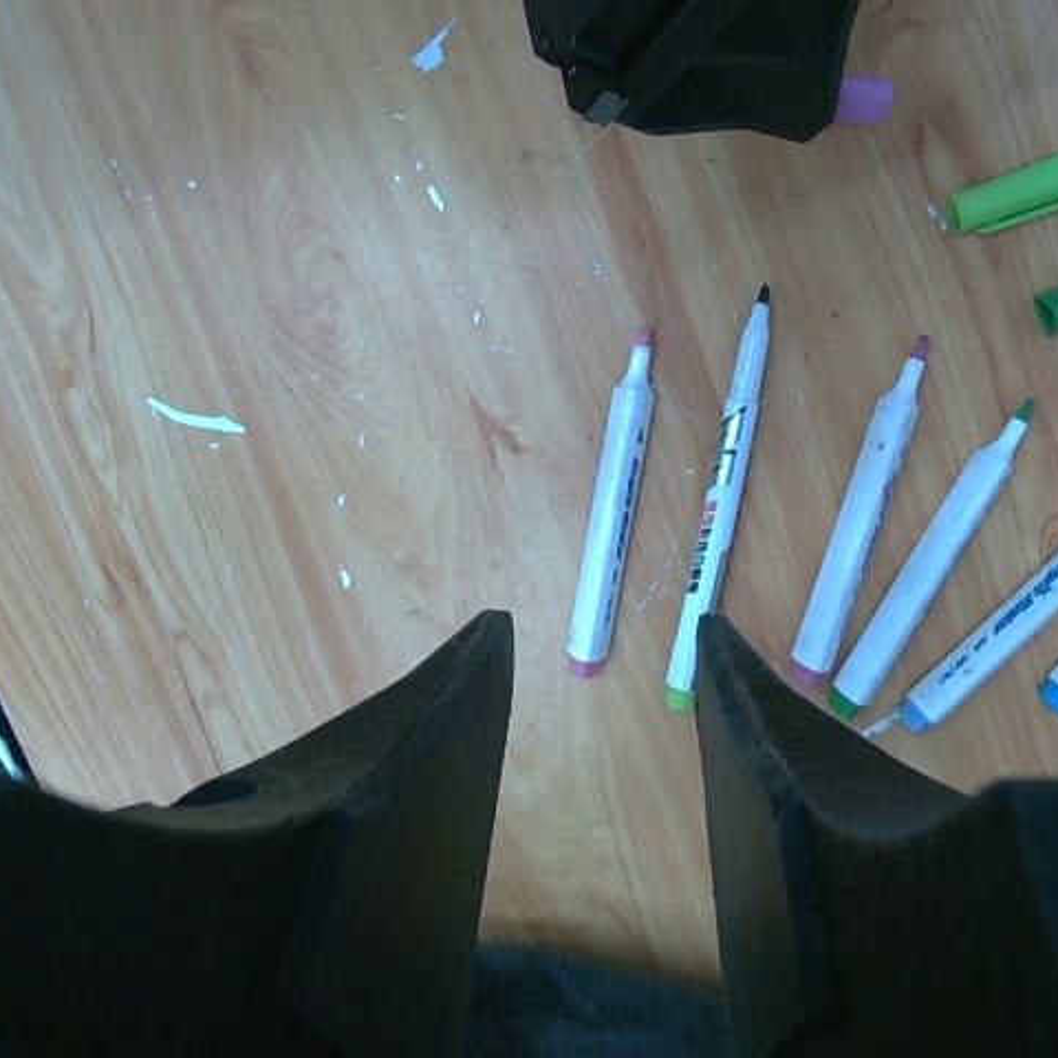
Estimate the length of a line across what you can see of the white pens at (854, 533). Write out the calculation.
Real size ≈ 10.7 cm
Opposite edges: (808, 671), (920, 339)
Size in the image = √((920 − 808)² + (671 − 339)²) = 350 px
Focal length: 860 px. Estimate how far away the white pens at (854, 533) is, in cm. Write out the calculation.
Distance from the camera = focal length × real size / size in the image = 860 × 10.7 / 350 = 26.3 cm
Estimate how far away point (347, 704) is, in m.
0.292
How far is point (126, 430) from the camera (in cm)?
28.2
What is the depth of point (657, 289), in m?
0.264
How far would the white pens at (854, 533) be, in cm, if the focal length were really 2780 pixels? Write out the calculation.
Distance from the camera = focal length × real size / size in the image = 2780 × 10.7 / 350 = 85.0 cm
